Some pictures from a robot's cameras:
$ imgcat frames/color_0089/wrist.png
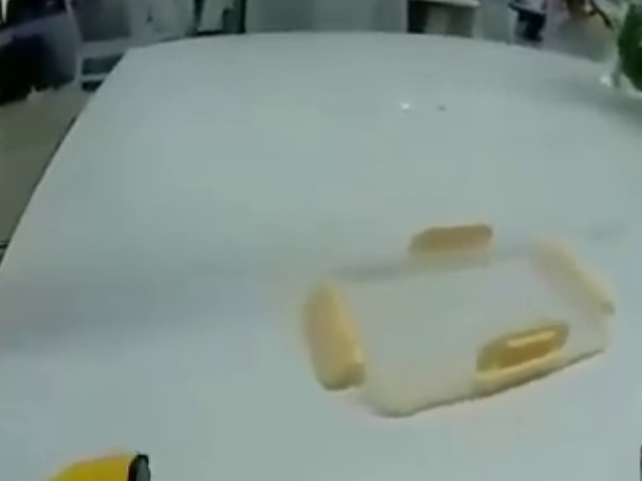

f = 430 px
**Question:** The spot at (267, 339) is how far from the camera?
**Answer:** Approx. 0.243m

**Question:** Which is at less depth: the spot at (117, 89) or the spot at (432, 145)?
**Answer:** The spot at (432, 145)

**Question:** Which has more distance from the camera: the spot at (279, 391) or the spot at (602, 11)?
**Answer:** The spot at (602, 11)

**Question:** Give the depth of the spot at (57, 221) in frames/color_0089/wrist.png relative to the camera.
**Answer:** Approx. 0.337m

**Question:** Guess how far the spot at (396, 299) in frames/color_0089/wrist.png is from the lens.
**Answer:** Approx. 0.268m

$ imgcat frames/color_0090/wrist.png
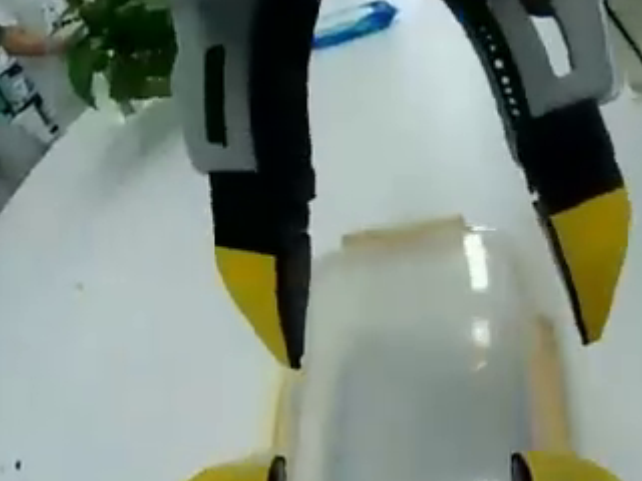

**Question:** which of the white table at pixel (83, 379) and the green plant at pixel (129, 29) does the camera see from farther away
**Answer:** The green plant

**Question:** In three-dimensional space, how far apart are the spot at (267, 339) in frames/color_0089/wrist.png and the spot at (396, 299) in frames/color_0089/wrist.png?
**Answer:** Approx. 0.086m

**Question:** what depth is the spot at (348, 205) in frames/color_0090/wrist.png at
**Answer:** Approx. 0.350m

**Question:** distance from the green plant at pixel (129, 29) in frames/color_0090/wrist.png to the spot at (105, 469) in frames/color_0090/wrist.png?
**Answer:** Approx. 0.517m

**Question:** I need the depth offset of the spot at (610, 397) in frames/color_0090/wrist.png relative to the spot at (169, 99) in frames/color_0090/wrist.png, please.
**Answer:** Approx. -0.578m

